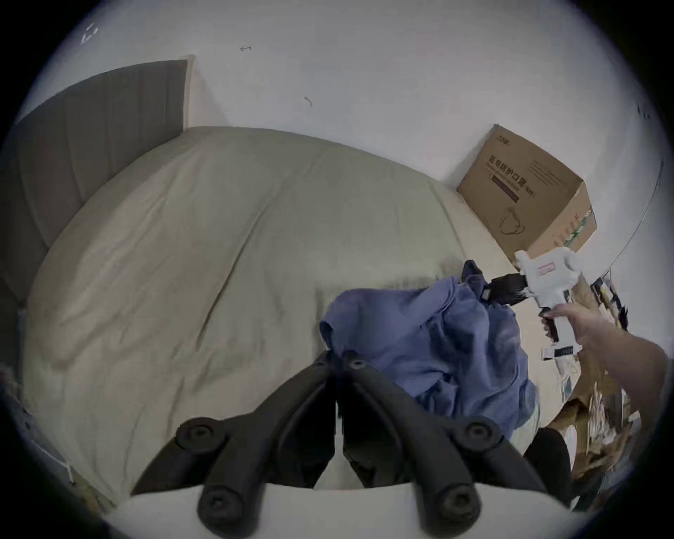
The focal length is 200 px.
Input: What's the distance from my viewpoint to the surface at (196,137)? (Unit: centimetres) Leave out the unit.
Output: 54.0
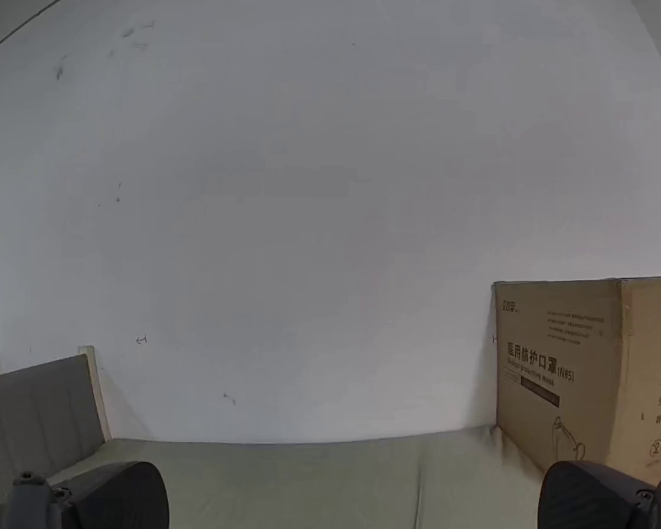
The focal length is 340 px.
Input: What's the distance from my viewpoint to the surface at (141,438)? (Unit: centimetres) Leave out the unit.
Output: 105.9
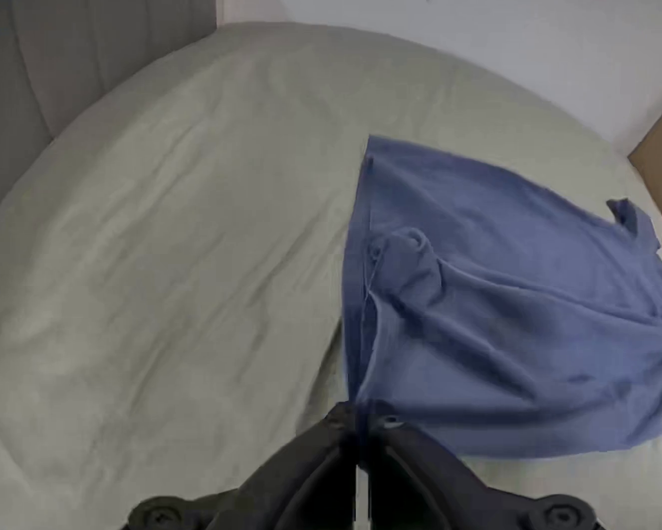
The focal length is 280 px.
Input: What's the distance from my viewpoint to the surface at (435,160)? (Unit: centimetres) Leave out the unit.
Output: 29.4
